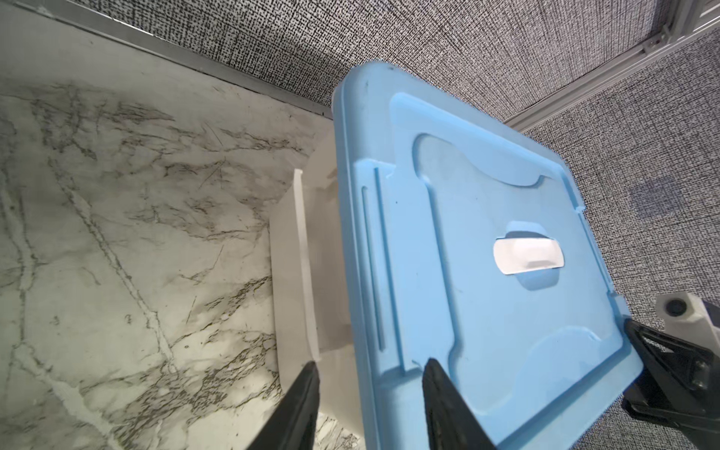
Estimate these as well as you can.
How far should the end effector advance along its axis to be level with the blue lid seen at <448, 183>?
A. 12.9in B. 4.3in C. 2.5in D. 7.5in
B. 4.3in

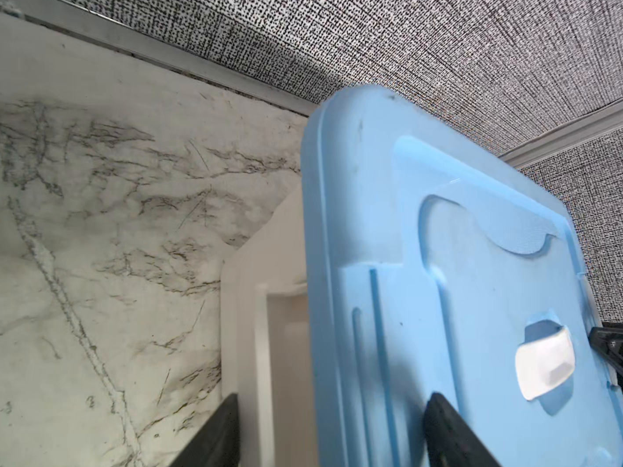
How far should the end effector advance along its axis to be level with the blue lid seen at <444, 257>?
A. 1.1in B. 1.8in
B. 1.8in

